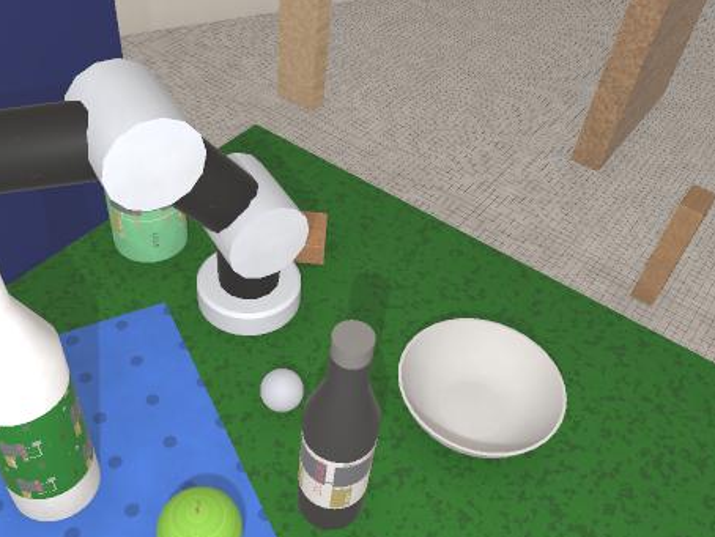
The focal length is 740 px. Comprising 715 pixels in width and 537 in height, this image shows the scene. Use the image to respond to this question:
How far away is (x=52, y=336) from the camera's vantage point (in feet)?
1.72

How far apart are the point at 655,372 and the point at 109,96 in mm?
615

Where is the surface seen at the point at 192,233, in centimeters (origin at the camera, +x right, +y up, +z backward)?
(-19.9, 4.2, -89.2)

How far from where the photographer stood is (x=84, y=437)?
596mm

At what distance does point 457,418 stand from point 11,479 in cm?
40.8

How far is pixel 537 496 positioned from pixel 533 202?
1788 mm

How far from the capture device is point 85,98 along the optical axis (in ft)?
1.91

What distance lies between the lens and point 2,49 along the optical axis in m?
1.00

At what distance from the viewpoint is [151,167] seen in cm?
57.9

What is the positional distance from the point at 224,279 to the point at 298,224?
0.11 metres

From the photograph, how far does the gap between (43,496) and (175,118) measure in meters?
0.32

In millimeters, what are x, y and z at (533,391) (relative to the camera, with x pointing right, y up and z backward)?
(175, -123, -750)

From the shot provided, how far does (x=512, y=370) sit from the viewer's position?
76.9 centimetres

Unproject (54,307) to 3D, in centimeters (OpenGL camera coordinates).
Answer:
(-32.8, -4.3, -79.1)

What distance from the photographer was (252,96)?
2660 millimetres

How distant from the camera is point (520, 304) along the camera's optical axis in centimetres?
86.2

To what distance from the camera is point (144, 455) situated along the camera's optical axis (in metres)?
0.68
